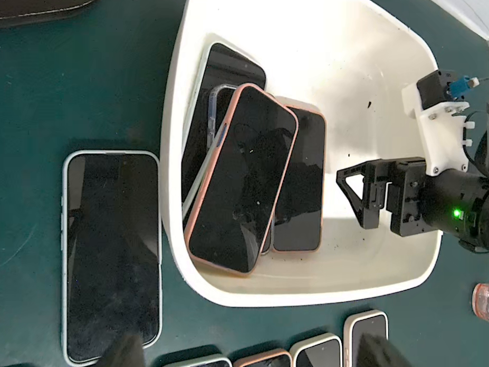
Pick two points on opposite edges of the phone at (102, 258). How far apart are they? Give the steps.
Actual span ≈ 7.2 cm
Edge pixels: (62, 258), (160, 258)
Span in the image = 160 − 62 = 98 px
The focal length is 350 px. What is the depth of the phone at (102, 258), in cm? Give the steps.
Depth = focal length × actual span ÷ span in the image = 350 × 7.2 ÷ 98 = 25.7 cm
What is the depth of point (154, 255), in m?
0.293
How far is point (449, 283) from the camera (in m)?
0.573
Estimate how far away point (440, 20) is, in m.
0.625
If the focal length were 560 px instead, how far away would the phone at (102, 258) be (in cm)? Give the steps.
Depth = focal length × actual span ÷ span in the image = 560 × 7.2 ÷ 98 = 41.1 cm
